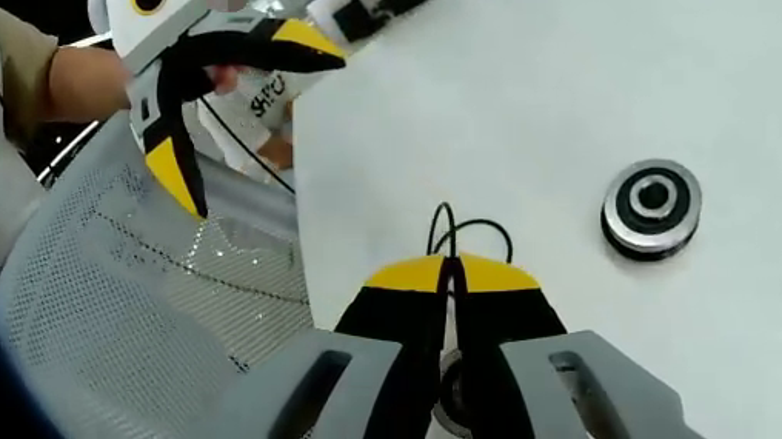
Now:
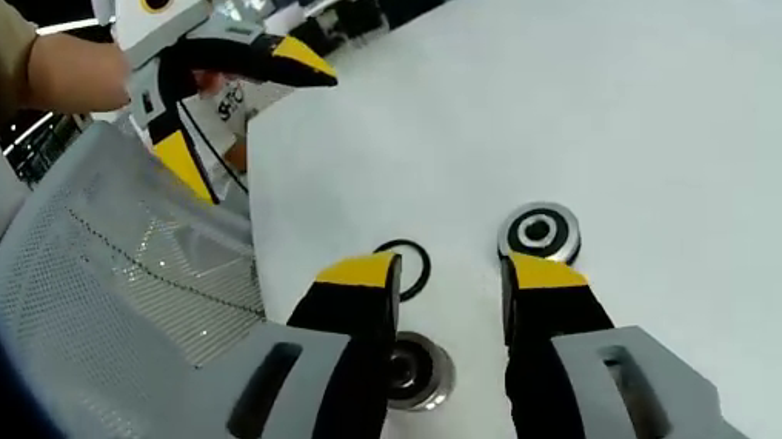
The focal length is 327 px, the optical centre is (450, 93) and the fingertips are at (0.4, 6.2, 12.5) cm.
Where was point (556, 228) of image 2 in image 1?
[676, 194]
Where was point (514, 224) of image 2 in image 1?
[624, 187]
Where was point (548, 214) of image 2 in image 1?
[666, 175]
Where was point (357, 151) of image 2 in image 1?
[410, 125]
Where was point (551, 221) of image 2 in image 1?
[670, 183]
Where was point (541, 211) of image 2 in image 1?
[656, 171]
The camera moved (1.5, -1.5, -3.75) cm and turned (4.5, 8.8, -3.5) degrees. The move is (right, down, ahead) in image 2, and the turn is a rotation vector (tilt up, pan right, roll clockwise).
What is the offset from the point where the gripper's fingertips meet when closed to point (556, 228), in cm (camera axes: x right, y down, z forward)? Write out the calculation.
Match in image 1: (676, 194)
Lens distortion: too large to triangulate
Depth ≈ 14.4 cm
Right of the camera ≈ 5.2 cm
Down from the camera ≈ 6.6 cm
From the fingertips = (right, down, depth) − fingertips = (5.2, 6.6, 14.4) − (0.4, 6.2, 12.5) = (4.8, 0.4, 1.9) cm
Between the fingers? no
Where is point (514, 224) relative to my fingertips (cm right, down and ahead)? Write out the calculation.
Match in image 1: (624, 187)
Lens distortion: too large to triangulate
Depth ≈ 15.8 cm
Right of the camera ≈ 3.4 cm
Down from the camera ≈ 6.8 cm
From the fingertips = (right, down, depth) − fingertips = (3.4, 6.8, 15.8) − (0.4, 6.2, 12.5) = (3.0, 0.6, 3.3) cm
Between the fingers? no
